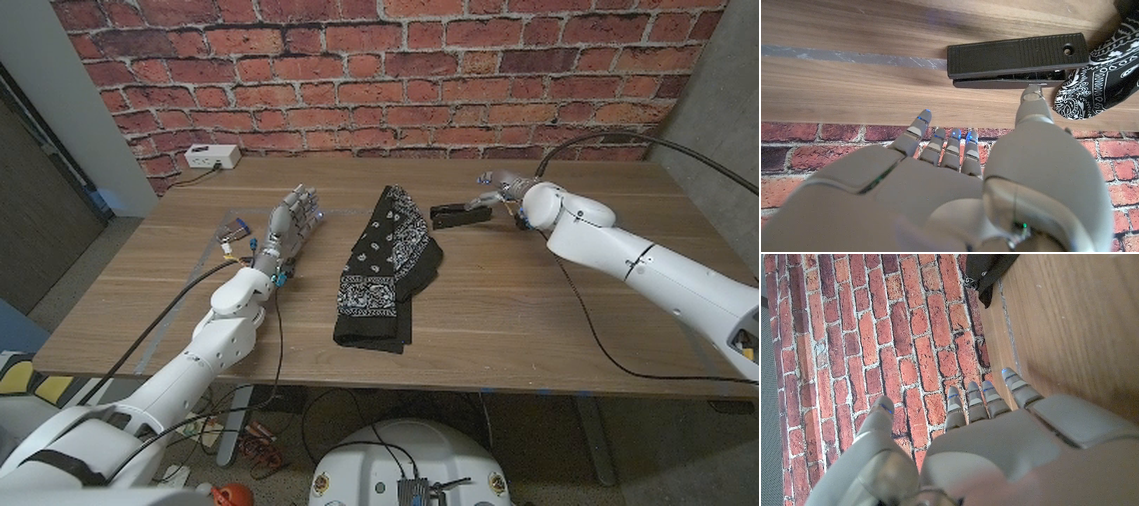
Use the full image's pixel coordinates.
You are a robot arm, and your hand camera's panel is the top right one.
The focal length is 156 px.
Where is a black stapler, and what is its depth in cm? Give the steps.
Location: (1016, 60)
Edge pixels: (947, 70), (1088, 57)
Apparent size = sqrt((1088 - 947)^2 + (70 - 57)^2) = 142 px
Actual size ≈ 15.5 cm
Depth = focal length * actual size / apparent size = 156 * 15.5 / 142 = 17.0 cm
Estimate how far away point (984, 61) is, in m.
0.177
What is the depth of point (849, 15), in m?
0.150
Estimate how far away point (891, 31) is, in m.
0.166
